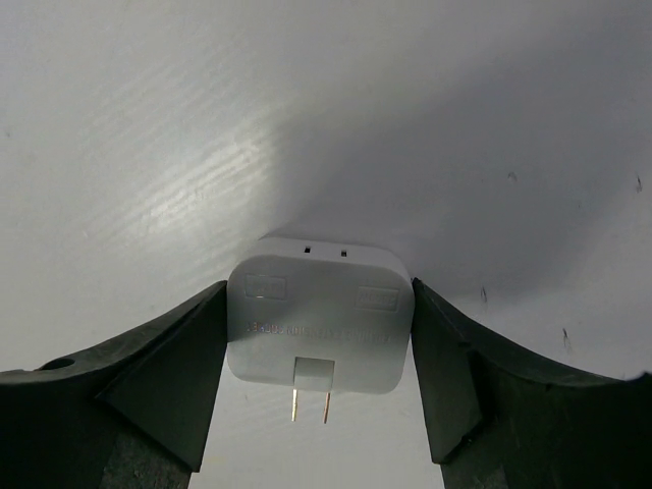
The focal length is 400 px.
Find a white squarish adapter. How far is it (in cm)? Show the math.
Pixel: (320, 311)
Edge pixels: (227, 323), (408, 340)
Size in pixels = √((408 - 227)² + (340 - 323)²) = 182 px
True size ≈ 6.3 cm
Depth = focal length · true size / size in pixels = 400 · 6.3 / 182 = 13.8 cm
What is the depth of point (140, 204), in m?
0.151
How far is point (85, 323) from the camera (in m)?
0.173
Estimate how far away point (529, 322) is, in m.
0.153
